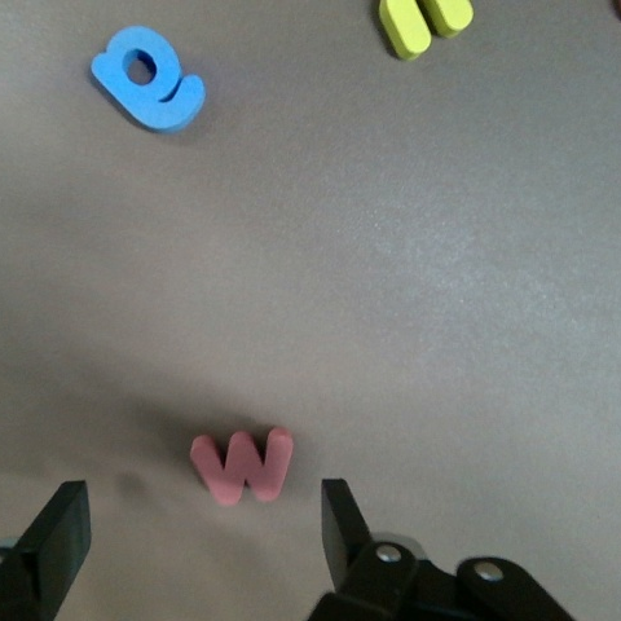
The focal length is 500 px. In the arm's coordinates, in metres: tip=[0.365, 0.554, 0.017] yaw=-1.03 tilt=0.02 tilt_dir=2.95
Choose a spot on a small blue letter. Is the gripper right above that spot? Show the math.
Small blue letter: pixel (164, 104)
Spot straight below the gripper: (208, 474)
Offset right in the picture ≈ -0.012 m
Offset up in the picture ≈ 0.126 m
Picture right, in the arm's axes = (cos(yaw), sin(yaw)) = (cos(-1.03), sin(-1.03)) = (0.515, -0.857)
Picture up, in the arm's axes = (-sin(yaw), cos(yaw)) = (0.857, 0.515)
Move = offset right × picture right + offset up × picture up = -0.012 × (0.515, -0.857) + 0.126 × (0.857, 0.515) = (0.102, 0.075) m
New position = tip + move = (0.365, 0.554) + (0.102, 0.075) = (0.467, 0.629) m
Length of the move = √(0.102² + 0.075²) = 0.127 m
Lined up (within 0.02 m)? 0.127 ≥ 0.02, so no
